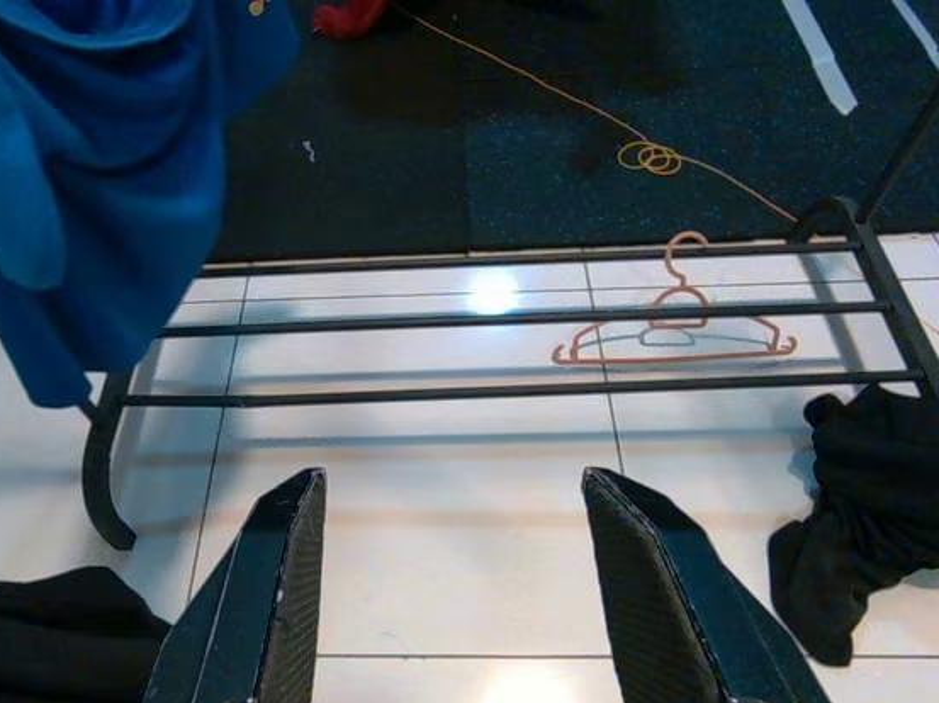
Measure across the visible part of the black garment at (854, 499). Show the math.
Real size ≈ 26.5 cm
Edge pixels: (854, 399), (854, 625)
Size in the image = 625 − 399 = 226 px
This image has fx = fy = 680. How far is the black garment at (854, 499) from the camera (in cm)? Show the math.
Depth = focal length × real size ÷ size in the image = 680 × 26.5 ÷ 226 = 79.7 cm
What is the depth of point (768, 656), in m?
0.071
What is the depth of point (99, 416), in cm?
81.6
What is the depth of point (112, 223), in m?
0.463
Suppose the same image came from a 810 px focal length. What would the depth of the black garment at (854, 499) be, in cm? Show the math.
Depth = focal length × real size ÷ size in the image = 810 × 26.5 ÷ 226 = 95.0 cm
